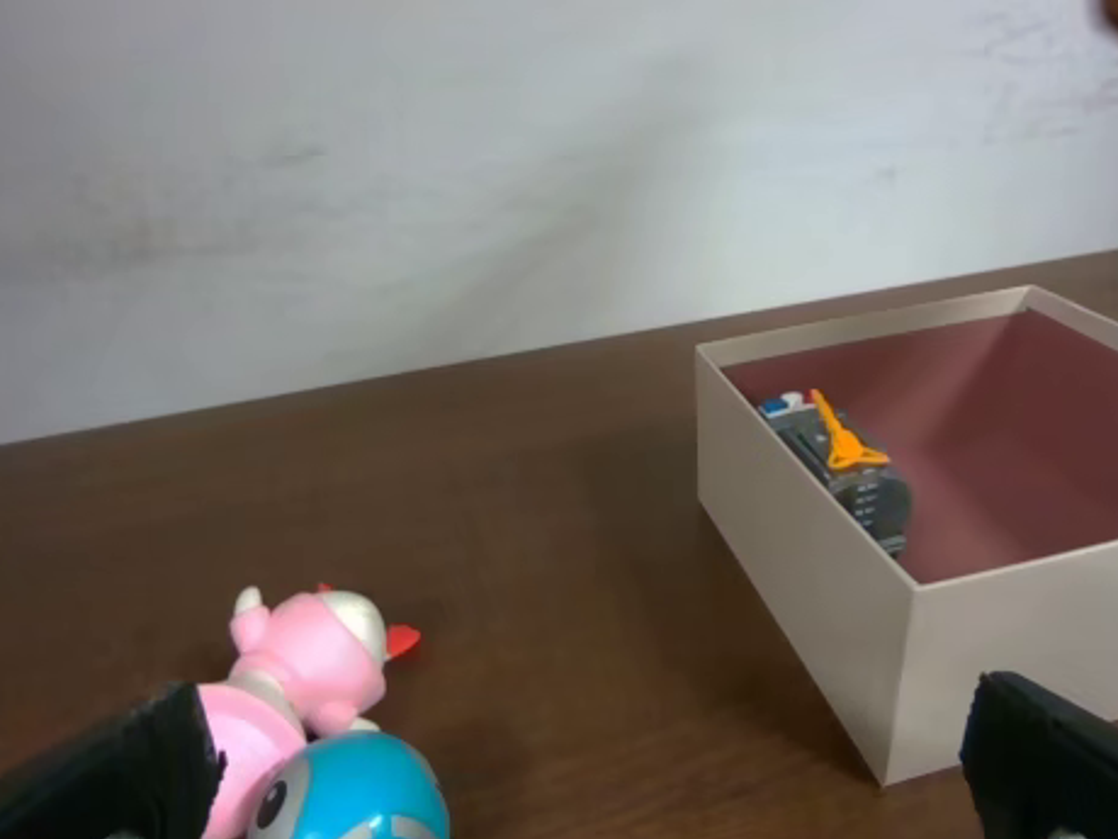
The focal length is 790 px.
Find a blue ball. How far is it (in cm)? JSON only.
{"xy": [348, 815], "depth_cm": 22.0}
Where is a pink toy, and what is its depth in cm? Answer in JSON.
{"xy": [317, 645], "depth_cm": 30.3}
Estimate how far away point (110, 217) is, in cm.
52.7
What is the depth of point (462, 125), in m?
0.55
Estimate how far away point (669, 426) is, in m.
0.51
